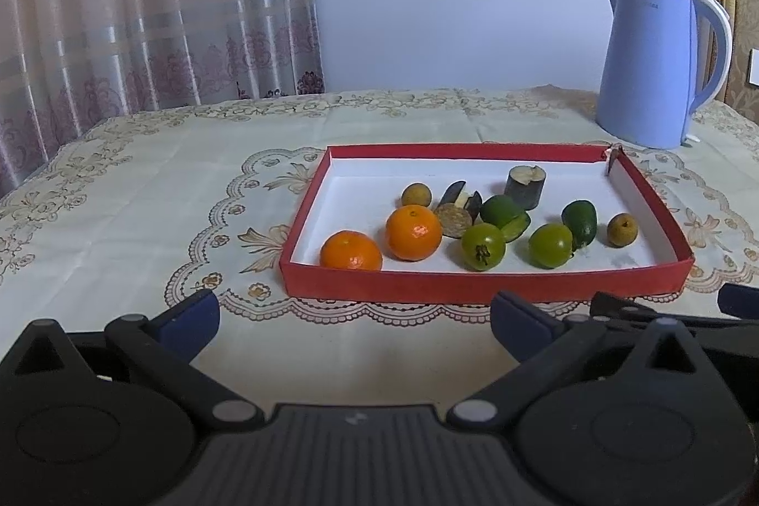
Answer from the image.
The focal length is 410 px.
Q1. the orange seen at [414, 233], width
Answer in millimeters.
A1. approx. 41 millimeters

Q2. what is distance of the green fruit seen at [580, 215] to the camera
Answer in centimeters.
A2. approx. 30.1 centimeters

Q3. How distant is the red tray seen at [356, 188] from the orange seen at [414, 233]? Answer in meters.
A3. approx. 0.126 meters

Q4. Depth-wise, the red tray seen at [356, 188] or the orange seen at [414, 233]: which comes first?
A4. the orange

